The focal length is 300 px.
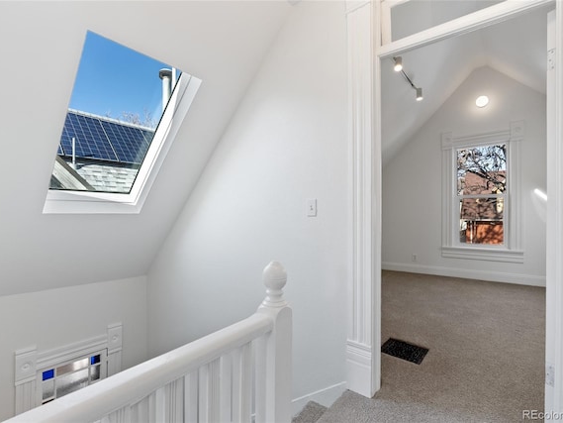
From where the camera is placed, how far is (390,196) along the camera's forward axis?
17.6 feet

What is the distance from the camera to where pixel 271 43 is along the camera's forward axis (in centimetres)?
220

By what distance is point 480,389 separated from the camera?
1.78m

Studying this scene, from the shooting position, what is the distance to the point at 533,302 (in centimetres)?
344

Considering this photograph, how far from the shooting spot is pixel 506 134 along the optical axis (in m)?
4.30

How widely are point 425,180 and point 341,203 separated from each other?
3731mm

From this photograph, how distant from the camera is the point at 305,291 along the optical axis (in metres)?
2.02

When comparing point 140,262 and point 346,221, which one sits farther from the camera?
point 140,262

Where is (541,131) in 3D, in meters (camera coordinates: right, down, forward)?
(3.35, -1.03, 4.06)

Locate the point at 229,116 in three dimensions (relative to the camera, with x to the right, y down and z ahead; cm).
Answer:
(-42, -77, 244)

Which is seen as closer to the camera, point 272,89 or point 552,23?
point 552,23

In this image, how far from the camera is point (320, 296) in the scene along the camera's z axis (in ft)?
6.38

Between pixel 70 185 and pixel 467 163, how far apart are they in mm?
5074

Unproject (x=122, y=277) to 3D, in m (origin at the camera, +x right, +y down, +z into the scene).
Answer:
(-1.63, 0.68, 3.05)

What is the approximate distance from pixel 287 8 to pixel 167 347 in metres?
3.23

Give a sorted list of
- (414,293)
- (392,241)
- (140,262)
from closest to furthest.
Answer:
(140,262) < (414,293) < (392,241)

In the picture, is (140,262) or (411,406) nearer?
(411,406)

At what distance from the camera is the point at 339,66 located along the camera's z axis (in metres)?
1.83

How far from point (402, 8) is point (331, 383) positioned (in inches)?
87.5

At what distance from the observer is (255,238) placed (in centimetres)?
230

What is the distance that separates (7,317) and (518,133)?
19.6 feet

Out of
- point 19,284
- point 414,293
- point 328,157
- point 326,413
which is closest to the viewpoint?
point 326,413

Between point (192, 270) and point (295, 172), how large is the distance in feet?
4.80
